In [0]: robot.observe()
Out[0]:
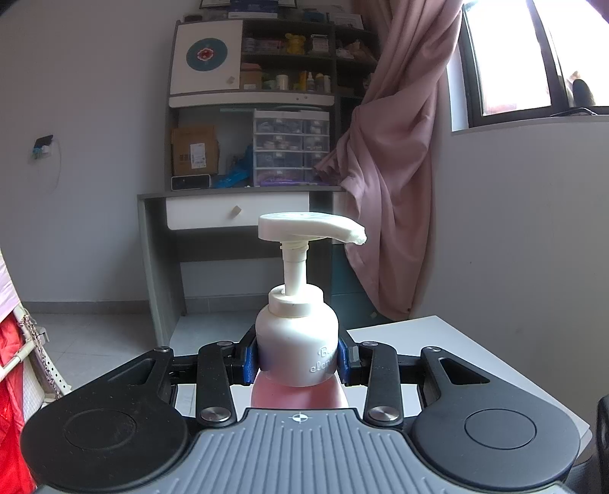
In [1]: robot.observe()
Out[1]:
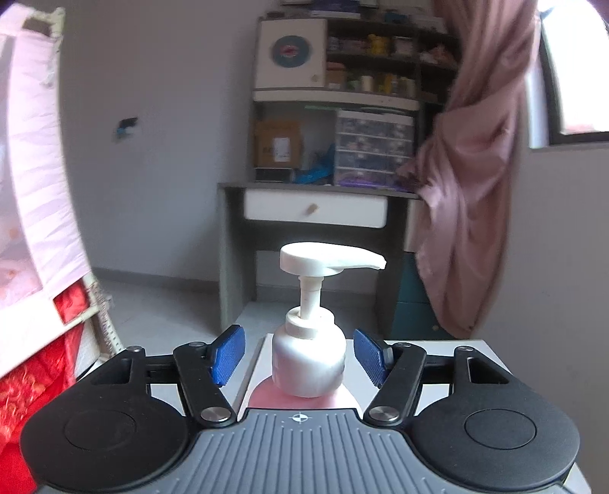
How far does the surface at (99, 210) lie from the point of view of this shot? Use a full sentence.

The camera sees the surface at (99, 210) at a depth of 2.10 meters.

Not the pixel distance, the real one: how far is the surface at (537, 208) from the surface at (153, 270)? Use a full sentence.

The surface at (537, 208) and the surface at (153, 270) sit about 2.47 meters from each other.

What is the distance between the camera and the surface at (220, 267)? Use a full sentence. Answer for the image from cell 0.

From where the picture was taken, the surface at (220, 267) is about 1.87 meters away.

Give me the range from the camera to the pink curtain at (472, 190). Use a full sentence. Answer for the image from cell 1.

The depth of the pink curtain at (472, 190) is 1.08 meters.

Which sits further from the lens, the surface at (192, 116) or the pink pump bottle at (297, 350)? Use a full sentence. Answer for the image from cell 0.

Looking at the pink pump bottle at (297, 350) and the surface at (192, 116), the one further back is the surface at (192, 116).

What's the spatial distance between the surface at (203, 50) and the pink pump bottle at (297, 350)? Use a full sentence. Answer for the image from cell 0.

The actual distance between the surface at (203, 50) and the pink pump bottle at (297, 350) is close to 1.80 meters.

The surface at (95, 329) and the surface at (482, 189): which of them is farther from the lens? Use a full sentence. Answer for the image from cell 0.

Seen from the camera, of the surface at (95, 329) and the surface at (482, 189) the further one is the surface at (95, 329).

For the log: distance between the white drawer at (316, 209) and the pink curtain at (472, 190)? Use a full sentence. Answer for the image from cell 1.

distance from the white drawer at (316, 209) to the pink curtain at (472, 190) is roughly 0.72 meters

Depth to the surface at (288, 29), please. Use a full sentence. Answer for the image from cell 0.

The camera's distance to the surface at (288, 29) comes out to 1.36 meters.

